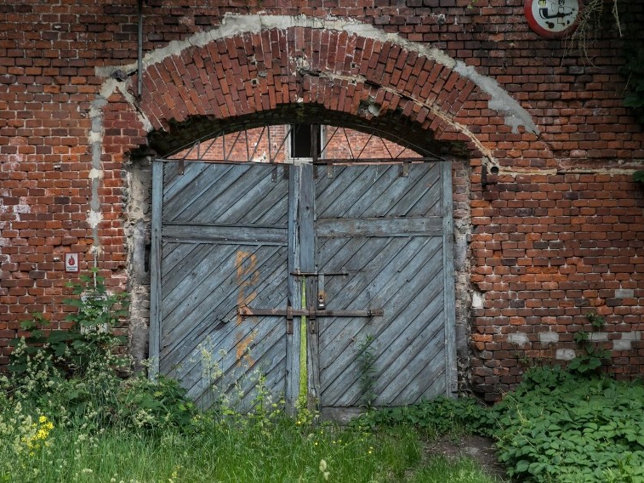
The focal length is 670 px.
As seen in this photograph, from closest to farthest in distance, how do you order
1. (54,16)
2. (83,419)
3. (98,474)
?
(98,474)
(83,419)
(54,16)

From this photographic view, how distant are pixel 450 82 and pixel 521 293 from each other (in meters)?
1.99

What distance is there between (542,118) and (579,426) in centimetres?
274

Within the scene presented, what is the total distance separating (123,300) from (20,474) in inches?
84.0

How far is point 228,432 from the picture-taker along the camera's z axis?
15.6 ft

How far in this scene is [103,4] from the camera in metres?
5.86

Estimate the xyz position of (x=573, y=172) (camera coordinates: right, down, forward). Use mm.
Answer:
(2273, -626, 6045)

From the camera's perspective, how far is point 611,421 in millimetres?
4757

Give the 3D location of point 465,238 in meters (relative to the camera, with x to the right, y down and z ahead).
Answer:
(1.32, -0.03, 6.16)

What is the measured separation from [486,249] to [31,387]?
12.7 feet

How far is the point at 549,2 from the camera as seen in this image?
19.8 feet

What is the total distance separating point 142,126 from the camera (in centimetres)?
585

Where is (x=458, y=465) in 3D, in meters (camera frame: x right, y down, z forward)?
(0.98, 1.60, 4.80)

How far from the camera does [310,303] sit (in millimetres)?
6067

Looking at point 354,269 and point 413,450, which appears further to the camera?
point 354,269

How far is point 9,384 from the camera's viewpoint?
210 inches

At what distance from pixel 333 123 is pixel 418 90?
0.87 meters

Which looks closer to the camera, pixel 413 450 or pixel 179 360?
pixel 413 450

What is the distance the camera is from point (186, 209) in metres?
6.02

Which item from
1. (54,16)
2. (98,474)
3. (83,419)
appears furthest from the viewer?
(54,16)

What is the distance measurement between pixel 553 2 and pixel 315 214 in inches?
113

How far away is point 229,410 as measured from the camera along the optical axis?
4.85m

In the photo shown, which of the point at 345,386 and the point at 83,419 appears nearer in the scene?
the point at 83,419
